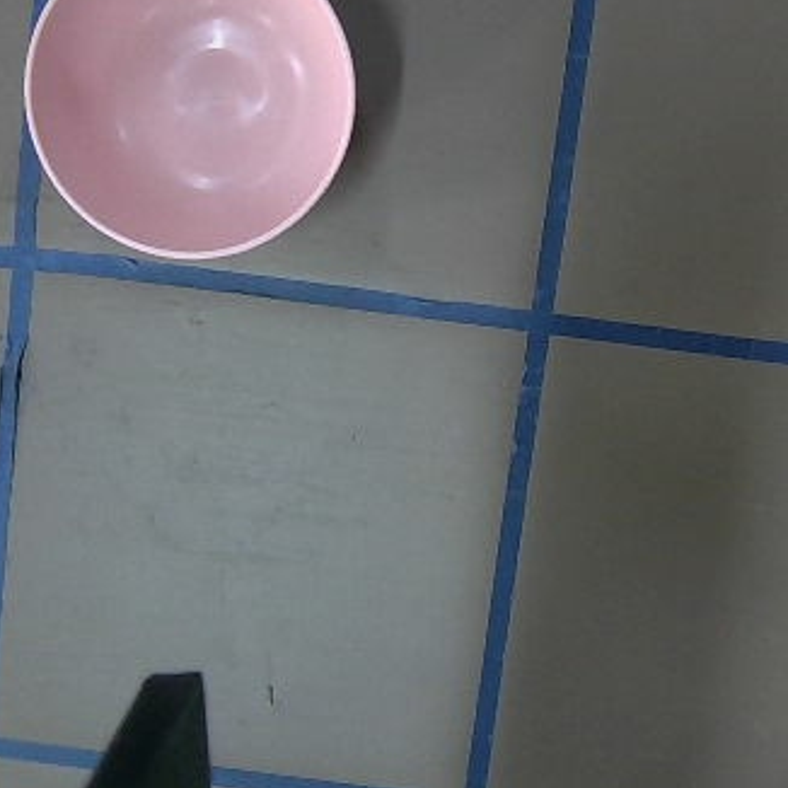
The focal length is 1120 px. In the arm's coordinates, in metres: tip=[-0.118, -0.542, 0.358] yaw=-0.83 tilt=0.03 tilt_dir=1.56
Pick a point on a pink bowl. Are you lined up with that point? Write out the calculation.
Pink bowl: pixel (189, 66)
Where the gripper would land: (498, 353)
Offset right in the picture ≈ -0.137 m
Offset up in the picture ≈ 0.133 m
Picture right, in the arm's axes = (cos(yaw), sin(yaw)) = (cos(-0.83), sin(-0.83)) = (0.675, -0.738)
Picture up, in the arm's axes = (-sin(yaw), cos(yaw)) = (0.738, 0.675)
Move = offset right × picture right + offset up × picture up = -0.137 × (0.675, -0.738) + 0.133 × (0.738, 0.675) = (0.006, 0.191) m
Target = tip + move = (-0.118, -0.542) + (0.006, 0.191) = (-0.112, -0.351) m
Length of the move = √(0.006² + 0.191²) = 0.191 m
Lined up (within 0.02 m)? 0.191 ≥ 0.02, so no
